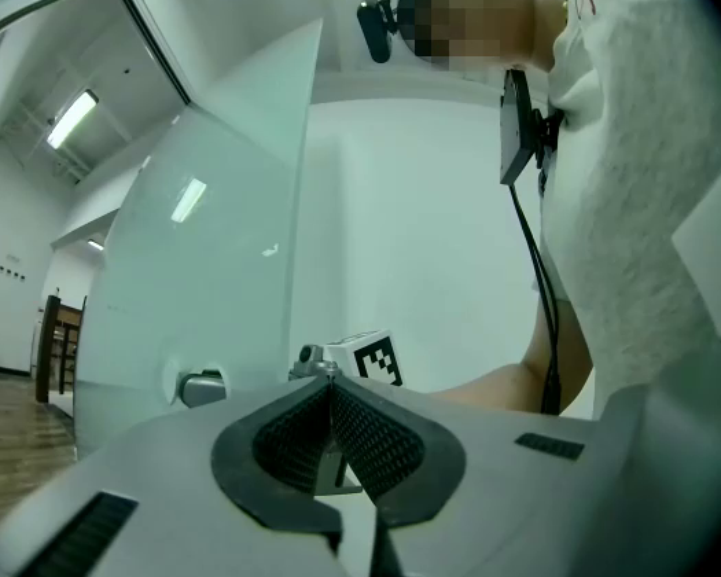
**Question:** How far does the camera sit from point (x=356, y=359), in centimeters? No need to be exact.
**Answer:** About 17 cm.

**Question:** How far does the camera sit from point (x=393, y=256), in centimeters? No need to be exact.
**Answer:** About 71 cm.

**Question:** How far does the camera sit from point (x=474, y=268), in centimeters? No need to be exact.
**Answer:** About 67 cm.

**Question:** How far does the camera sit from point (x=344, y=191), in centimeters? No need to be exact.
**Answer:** About 80 cm.

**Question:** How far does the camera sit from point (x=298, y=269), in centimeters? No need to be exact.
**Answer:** About 73 cm.

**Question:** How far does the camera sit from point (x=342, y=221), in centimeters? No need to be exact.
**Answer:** About 77 cm.

